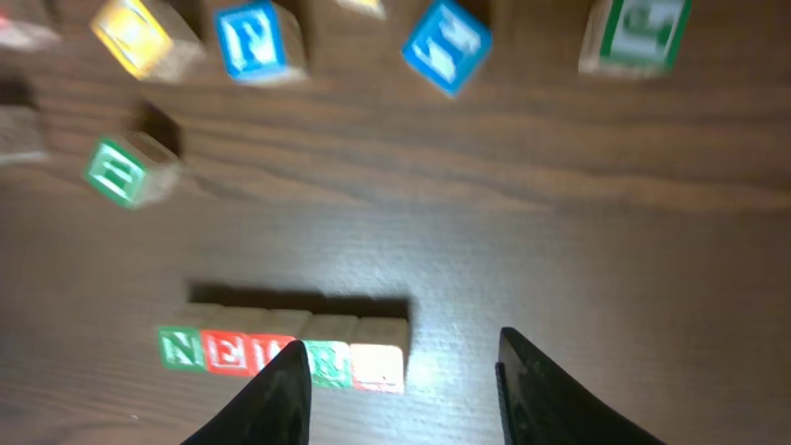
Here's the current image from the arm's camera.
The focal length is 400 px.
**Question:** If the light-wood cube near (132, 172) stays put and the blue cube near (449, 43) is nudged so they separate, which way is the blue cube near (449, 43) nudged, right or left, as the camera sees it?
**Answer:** right

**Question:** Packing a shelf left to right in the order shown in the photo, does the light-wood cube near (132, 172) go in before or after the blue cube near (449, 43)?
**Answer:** before

